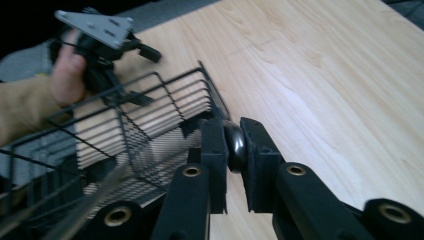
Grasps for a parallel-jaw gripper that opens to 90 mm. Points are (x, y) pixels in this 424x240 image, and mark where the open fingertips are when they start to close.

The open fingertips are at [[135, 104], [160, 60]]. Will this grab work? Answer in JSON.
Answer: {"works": false, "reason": "slips"}

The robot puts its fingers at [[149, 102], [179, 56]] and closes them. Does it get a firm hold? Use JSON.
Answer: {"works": false, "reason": "off_balance"}

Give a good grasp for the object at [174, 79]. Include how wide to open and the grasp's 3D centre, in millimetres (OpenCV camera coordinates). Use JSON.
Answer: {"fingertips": [[203, 122], [222, 72]], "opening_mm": 68, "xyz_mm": [2, -27, 244]}

